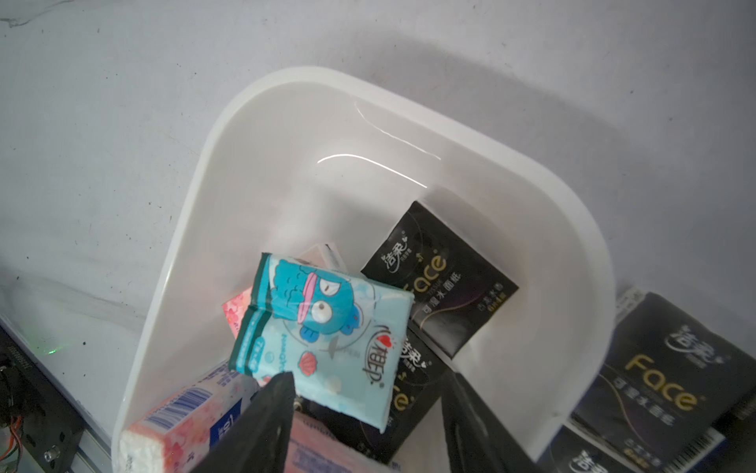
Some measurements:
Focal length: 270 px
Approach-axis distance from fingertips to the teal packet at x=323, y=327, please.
1.7 cm.
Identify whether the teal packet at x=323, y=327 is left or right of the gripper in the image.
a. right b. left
b. left
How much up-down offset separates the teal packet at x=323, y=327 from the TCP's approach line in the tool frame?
Up: 1.0 cm.
